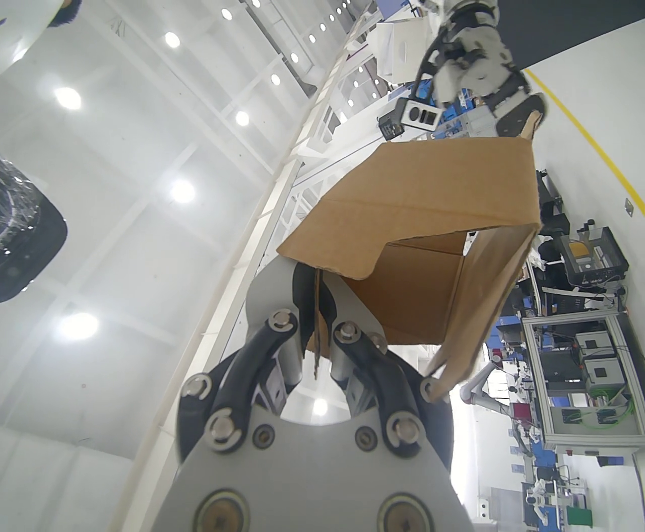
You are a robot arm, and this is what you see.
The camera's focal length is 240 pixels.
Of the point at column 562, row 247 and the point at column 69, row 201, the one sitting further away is the point at column 69, row 201.
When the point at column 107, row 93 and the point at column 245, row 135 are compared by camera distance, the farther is the point at column 245, row 135.
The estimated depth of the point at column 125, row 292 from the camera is 16.3 feet.
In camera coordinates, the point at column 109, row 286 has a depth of 15.6 feet.
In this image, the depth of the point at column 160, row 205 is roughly 17.9 feet.
